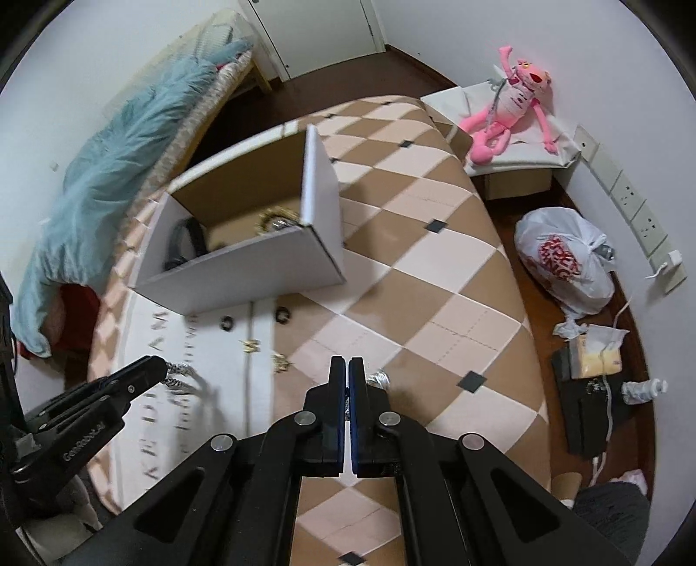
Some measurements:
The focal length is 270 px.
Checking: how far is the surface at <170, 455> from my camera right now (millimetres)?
181mm
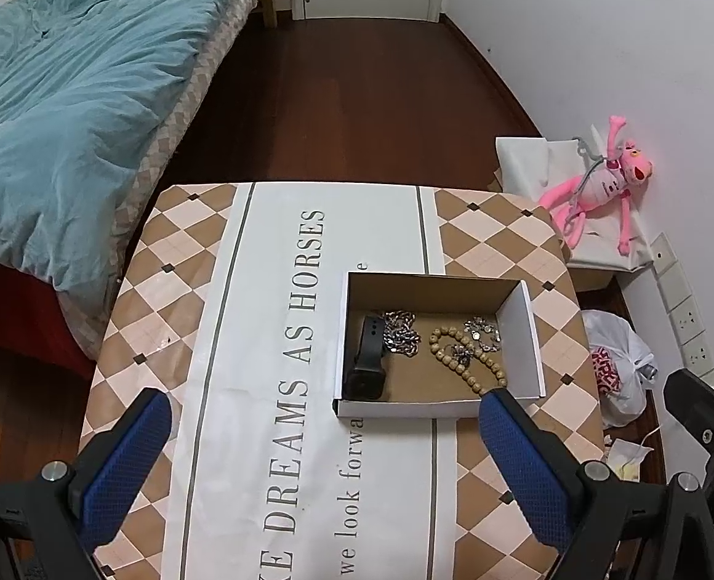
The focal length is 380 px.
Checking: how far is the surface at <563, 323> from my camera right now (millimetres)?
407mm
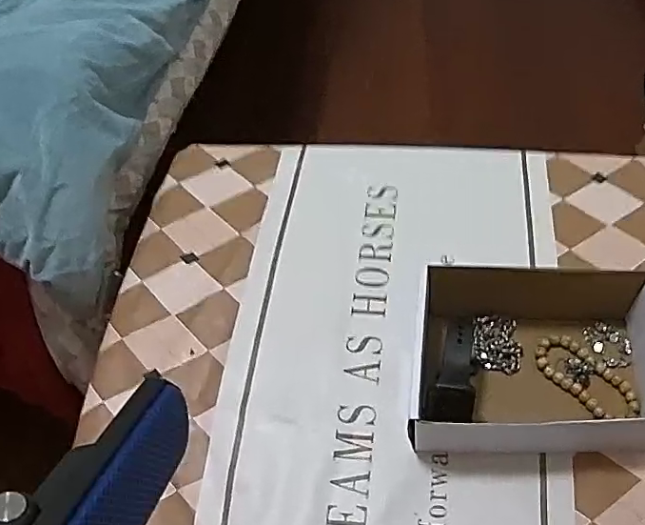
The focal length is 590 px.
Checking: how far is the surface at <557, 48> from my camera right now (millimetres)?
1379mm
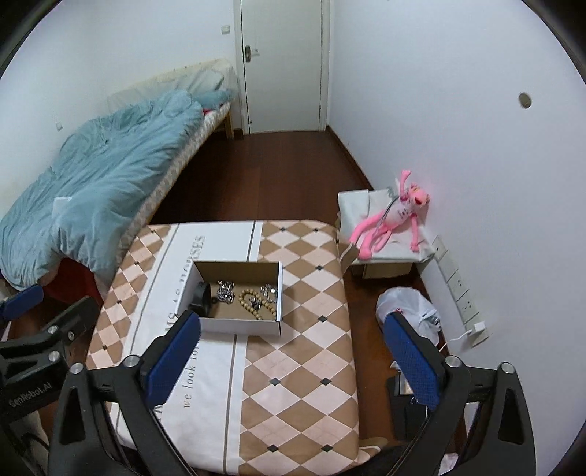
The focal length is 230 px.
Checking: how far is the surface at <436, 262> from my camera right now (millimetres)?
769mm
